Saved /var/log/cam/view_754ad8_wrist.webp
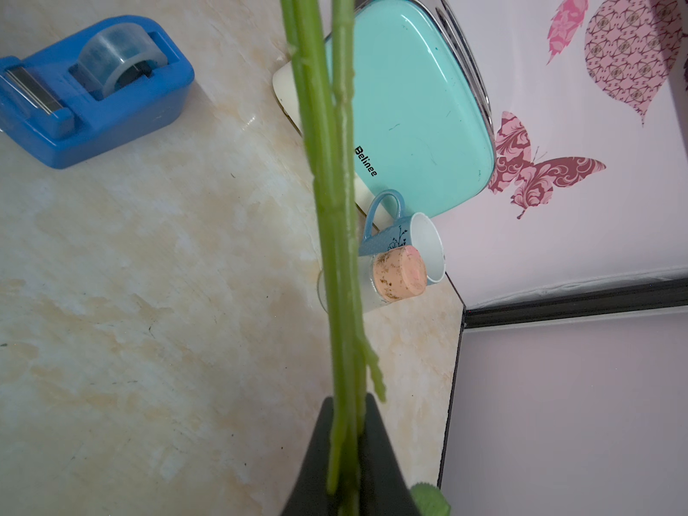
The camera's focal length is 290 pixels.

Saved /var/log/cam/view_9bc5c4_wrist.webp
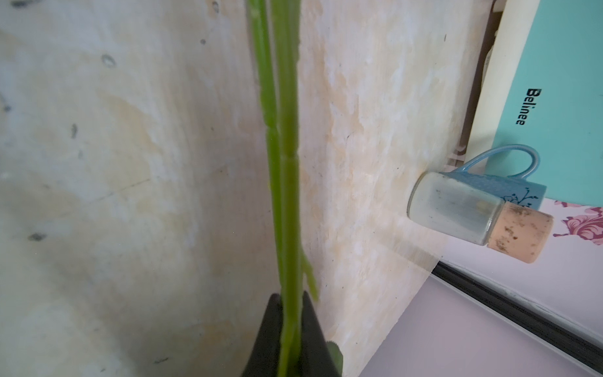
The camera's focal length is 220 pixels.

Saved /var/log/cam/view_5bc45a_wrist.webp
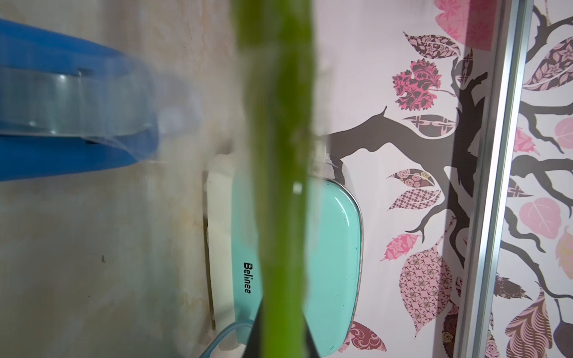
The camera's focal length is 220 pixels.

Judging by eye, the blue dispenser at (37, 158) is 0.084 m from the camera.
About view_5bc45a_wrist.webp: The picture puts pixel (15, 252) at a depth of 0.111 m.
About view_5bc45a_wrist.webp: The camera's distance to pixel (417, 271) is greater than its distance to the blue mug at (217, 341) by 0.189 m.
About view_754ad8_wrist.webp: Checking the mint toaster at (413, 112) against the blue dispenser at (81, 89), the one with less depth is the blue dispenser.
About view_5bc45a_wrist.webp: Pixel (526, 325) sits 0.425 m from the camera.
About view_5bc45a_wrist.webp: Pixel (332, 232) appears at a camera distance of 0.258 m.
